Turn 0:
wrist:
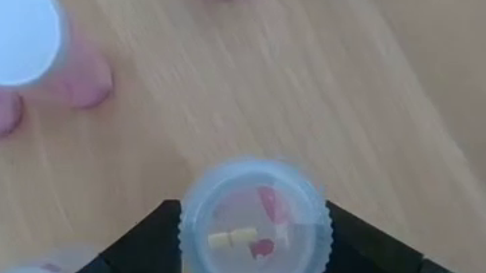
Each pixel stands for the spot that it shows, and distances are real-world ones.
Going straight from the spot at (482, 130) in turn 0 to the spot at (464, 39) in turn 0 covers 4.5 cm.
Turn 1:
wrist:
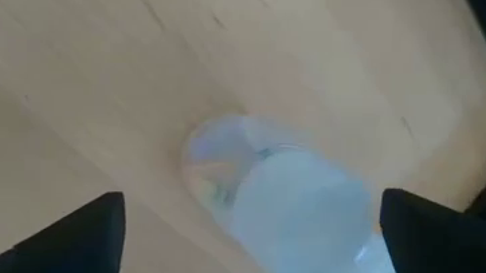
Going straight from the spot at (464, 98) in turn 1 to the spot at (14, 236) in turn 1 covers 19.2 cm.
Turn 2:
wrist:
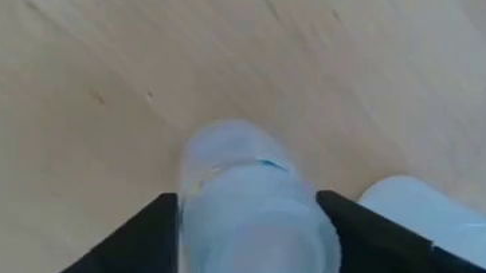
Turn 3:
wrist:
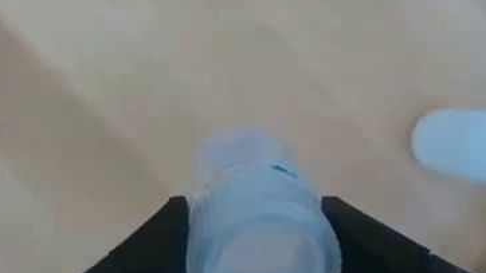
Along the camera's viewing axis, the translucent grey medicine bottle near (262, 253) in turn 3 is 8.7 cm out.
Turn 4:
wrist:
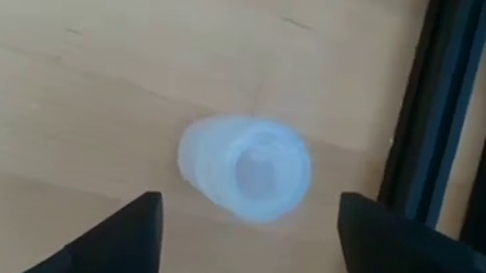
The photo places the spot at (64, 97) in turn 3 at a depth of 20.2 cm.
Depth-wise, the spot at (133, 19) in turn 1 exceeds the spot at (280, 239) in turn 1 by 2.7 cm.
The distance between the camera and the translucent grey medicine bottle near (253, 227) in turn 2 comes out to 8.4 cm.
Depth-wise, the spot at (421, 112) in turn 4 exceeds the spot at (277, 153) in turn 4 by 8.0 cm.
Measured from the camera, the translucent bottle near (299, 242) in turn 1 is 10.6 cm away.
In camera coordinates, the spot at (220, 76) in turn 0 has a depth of 16.7 cm.
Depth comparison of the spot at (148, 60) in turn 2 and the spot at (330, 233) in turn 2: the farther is the spot at (148, 60) in turn 2.
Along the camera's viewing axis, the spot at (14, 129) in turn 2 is 12.6 cm out.
